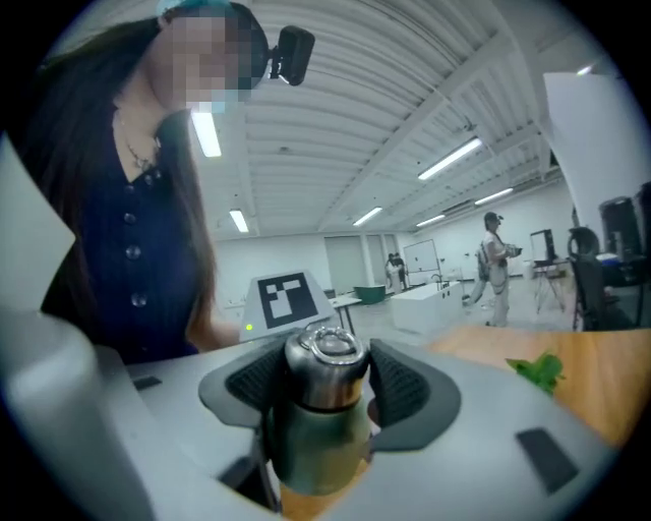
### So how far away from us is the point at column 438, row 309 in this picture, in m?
2.118

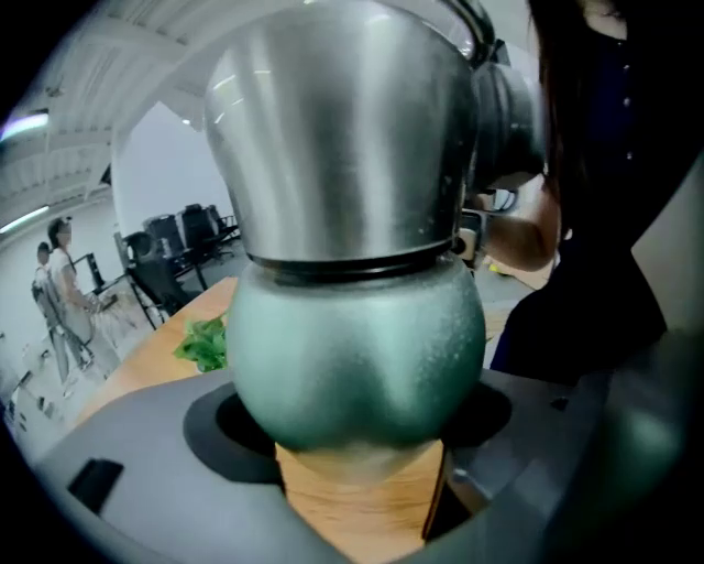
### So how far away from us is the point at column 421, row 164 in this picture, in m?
0.034

